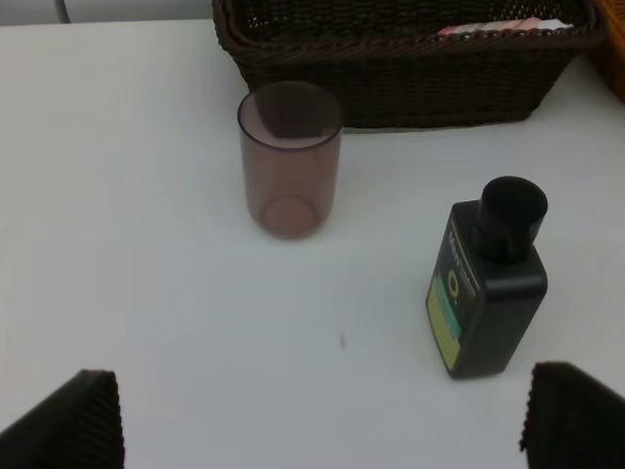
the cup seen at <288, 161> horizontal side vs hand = left
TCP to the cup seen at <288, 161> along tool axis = 28.6 centimetres
